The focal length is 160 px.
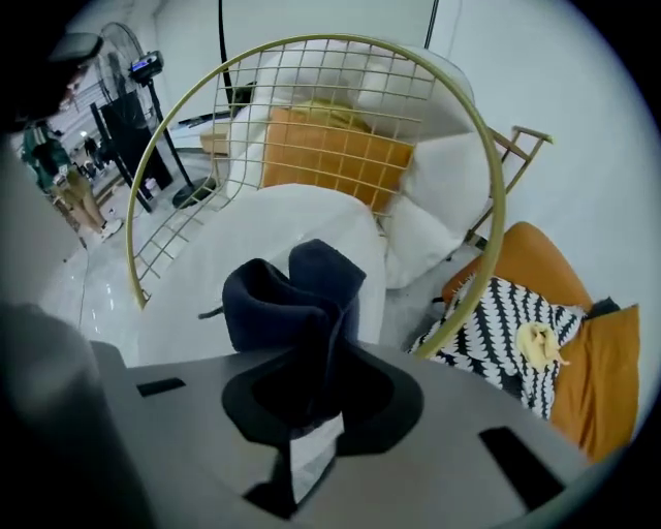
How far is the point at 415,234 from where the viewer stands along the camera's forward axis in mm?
448

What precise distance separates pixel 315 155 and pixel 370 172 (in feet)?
0.480

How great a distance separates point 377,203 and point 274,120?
0.384 meters

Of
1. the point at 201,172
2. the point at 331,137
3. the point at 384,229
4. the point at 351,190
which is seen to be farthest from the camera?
the point at 201,172

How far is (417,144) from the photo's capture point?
0.309 m

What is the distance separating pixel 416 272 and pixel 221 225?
0.570 meters

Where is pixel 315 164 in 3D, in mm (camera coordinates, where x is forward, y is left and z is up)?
(363, 38, 248)

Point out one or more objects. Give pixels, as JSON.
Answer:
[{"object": "white seat", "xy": [223, 258]}, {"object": "bunched cloth", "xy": [293, 293]}]

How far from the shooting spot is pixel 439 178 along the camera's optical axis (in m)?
0.322

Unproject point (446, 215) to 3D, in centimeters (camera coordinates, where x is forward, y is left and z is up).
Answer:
(36.9, -32.3, 12.9)

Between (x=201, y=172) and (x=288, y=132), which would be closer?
(x=288, y=132)

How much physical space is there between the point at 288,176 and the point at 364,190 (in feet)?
0.700

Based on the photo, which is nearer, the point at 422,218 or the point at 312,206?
the point at 312,206

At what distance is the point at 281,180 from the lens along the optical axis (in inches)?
16.06

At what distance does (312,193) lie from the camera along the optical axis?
10.11 inches

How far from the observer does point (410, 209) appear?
43.5 centimetres

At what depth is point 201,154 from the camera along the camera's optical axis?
62.03 inches

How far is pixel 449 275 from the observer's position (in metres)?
0.801
